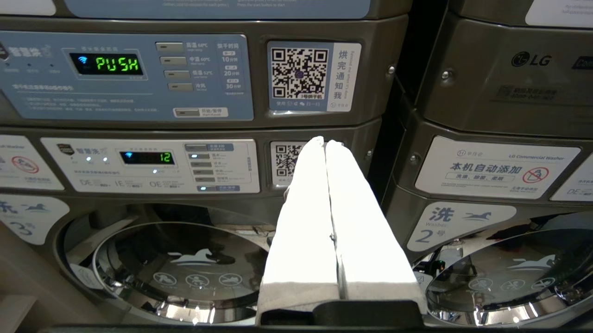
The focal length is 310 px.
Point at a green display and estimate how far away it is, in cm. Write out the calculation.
Pixel: (118, 64)
Edge pixels: (73, 63), (139, 64)
Apparent span = √((139 − 73)² + (64 − 63)²) = 66 px
Physical span ≈ 7.0 cm
Depth = focal length × physical span / apparent span = 310 × 7.0 / 66 = 32.9 cm
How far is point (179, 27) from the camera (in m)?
0.292
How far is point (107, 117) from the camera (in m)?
0.361
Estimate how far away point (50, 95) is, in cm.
34.5
